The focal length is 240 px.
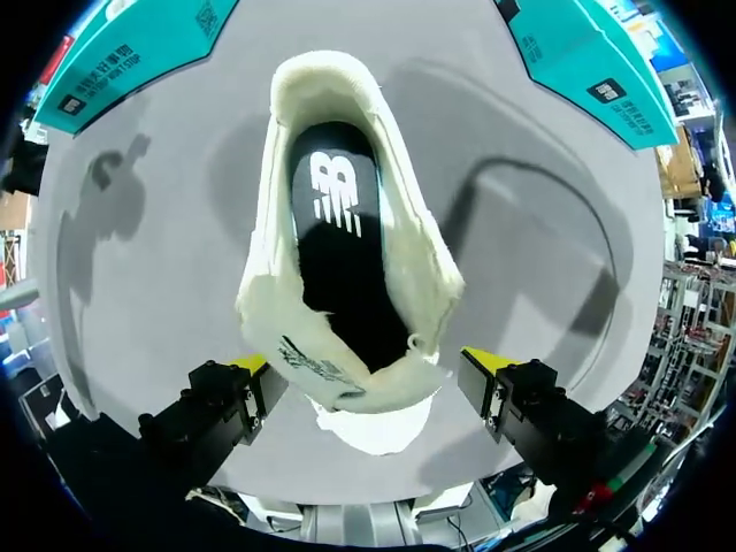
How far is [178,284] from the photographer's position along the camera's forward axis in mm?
182

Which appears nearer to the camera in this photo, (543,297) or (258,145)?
(258,145)

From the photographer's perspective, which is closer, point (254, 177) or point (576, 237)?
point (254, 177)

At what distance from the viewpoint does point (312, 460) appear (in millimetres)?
215

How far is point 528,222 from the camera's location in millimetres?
215

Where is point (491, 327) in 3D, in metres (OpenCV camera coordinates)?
(0.120, 0.063, 0.221)

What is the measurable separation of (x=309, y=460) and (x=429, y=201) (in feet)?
1.032

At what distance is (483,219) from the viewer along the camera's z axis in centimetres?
20.8

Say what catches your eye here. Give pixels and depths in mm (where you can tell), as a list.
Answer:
- raised tongue (328, 363)
- black insole (340, 219): 151 mm

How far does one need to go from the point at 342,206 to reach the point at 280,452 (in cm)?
28.2

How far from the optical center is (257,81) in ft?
0.555

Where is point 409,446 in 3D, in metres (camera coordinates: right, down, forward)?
(0.043, 0.215, 0.227)

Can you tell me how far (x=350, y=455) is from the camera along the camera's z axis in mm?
219

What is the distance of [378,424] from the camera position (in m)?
0.157

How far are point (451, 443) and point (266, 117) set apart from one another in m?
0.411

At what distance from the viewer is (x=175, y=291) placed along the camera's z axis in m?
0.181

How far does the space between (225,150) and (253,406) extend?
20.9 cm

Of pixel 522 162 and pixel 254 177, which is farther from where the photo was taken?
pixel 522 162
